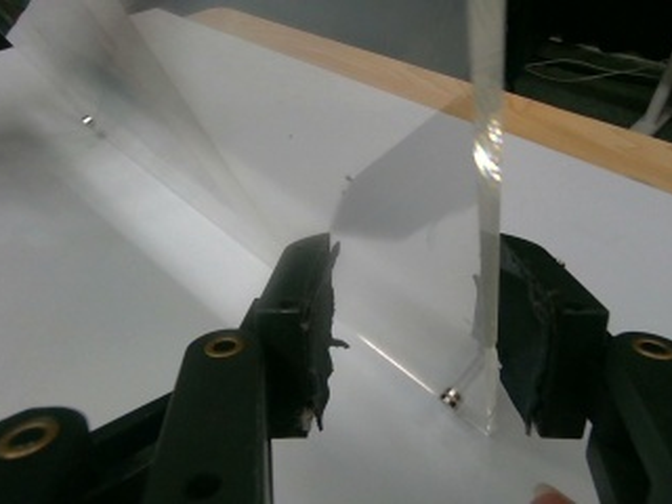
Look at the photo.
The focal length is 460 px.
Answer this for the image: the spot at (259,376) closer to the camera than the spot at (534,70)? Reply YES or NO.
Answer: YES
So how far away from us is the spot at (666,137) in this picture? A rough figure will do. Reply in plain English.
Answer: About 1.43 meters.
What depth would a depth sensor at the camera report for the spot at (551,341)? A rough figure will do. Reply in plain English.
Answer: Around 0.07 meters.
